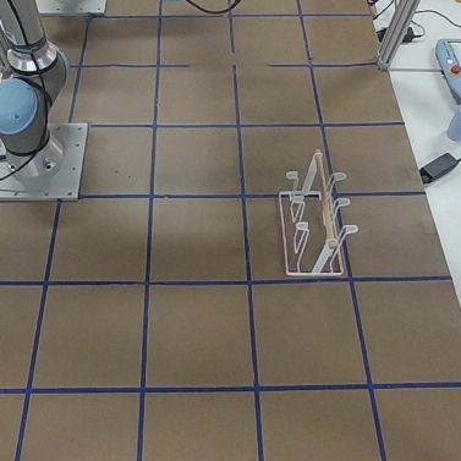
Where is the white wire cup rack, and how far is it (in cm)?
(312, 239), 111.4 cm
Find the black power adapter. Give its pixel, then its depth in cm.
(432, 170), 128.5 cm
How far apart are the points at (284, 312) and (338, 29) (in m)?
1.005
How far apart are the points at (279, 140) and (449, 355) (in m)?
0.674
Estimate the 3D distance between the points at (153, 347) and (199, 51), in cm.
94.9
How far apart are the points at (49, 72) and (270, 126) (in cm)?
61.3
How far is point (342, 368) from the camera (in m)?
0.964
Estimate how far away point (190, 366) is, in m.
0.972
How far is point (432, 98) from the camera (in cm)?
145.0
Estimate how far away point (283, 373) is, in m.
0.959
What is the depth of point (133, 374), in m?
0.961
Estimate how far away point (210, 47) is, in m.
1.466
